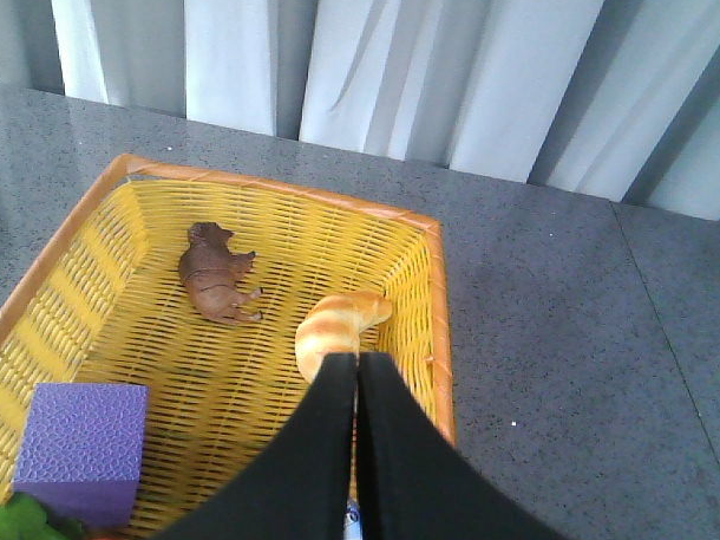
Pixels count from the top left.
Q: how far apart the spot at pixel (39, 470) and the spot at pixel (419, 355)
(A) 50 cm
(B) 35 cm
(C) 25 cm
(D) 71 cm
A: C
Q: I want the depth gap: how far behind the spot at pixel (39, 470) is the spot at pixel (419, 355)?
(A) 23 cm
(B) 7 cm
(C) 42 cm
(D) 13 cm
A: D
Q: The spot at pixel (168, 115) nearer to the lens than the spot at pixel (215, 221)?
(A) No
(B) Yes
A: A
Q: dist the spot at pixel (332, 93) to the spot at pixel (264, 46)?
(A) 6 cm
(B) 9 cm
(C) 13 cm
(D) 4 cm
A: B
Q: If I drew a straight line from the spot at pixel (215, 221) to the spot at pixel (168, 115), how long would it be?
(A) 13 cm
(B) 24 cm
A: B
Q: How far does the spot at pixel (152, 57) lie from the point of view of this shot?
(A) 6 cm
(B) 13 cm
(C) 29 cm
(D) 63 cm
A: D
